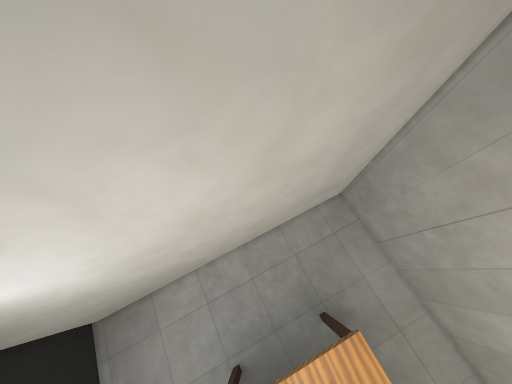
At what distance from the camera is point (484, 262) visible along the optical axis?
1146 millimetres

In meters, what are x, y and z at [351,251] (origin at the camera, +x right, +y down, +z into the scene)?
(1.006, 0.627, 2.009)

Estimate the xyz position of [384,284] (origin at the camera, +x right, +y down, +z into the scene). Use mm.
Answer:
(1265, 910, 1877)

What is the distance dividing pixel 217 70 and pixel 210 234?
1029mm

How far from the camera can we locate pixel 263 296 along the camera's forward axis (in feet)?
6.211

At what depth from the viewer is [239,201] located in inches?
38.97

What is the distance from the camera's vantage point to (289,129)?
651 mm

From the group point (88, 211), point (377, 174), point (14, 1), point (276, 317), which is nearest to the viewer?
point (14, 1)

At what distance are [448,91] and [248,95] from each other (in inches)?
43.95

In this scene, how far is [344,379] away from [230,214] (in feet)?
3.643

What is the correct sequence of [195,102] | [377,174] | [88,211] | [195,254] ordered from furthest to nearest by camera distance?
[377,174]
[195,254]
[88,211]
[195,102]

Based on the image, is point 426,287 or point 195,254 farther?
point 426,287

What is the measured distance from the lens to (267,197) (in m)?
1.147

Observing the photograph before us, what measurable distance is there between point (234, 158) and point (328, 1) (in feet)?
1.408

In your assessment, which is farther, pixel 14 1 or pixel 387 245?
pixel 387 245

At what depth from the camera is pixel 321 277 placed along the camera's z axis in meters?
1.930

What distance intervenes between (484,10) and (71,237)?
4.848ft

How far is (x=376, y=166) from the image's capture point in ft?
5.177

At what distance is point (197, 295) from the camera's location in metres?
1.928

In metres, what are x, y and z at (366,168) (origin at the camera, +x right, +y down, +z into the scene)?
(0.981, -0.209, 1.694)

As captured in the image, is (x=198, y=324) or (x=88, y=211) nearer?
(x=88, y=211)

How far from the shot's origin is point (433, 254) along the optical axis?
1455 millimetres

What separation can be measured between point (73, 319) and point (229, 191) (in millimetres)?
1655
